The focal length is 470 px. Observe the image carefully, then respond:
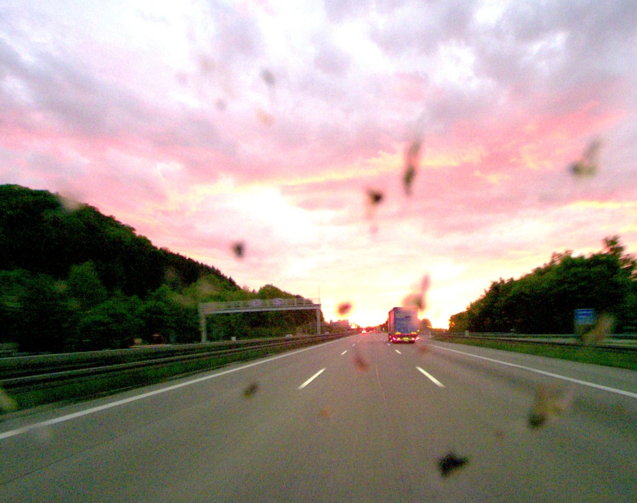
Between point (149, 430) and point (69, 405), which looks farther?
point (69, 405)

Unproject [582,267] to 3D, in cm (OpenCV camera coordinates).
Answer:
(3368, 188, 5709)

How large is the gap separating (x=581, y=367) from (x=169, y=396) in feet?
46.9

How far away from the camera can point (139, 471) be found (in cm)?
512

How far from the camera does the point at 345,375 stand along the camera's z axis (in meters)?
15.7

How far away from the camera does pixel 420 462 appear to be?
16.6ft

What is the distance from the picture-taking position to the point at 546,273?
2768 inches

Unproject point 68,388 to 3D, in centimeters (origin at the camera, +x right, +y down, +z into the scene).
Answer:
(-656, 364, 1278)

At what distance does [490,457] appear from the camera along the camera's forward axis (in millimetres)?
5042

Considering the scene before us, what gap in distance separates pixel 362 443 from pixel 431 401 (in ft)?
12.7

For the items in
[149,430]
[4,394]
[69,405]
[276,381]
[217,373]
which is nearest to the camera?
[149,430]

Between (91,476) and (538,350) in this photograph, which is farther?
(538,350)

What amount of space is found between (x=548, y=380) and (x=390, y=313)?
46426 mm

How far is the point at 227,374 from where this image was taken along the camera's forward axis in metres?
17.6

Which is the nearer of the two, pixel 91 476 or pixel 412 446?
pixel 91 476

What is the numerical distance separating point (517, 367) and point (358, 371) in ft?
19.7

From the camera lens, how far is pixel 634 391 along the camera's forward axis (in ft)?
32.1

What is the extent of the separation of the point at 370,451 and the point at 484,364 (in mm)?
14741

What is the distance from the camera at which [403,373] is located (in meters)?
15.9

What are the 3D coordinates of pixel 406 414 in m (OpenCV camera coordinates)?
(1.57, 2.84, 7.90)

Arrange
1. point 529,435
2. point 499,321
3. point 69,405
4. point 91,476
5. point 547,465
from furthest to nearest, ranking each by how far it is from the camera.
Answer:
point 499,321, point 69,405, point 529,435, point 91,476, point 547,465

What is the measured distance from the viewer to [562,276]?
57349mm

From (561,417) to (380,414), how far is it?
10.1ft
